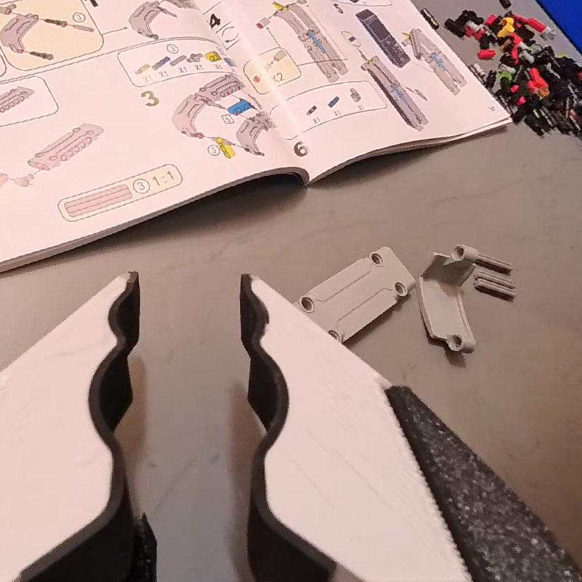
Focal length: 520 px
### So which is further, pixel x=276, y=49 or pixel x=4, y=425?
pixel x=276, y=49

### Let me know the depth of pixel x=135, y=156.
19.3 cm

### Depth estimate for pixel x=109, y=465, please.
7.3 cm

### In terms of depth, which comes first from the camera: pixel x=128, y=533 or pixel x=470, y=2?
pixel x=128, y=533

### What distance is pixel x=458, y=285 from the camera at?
26.8 cm

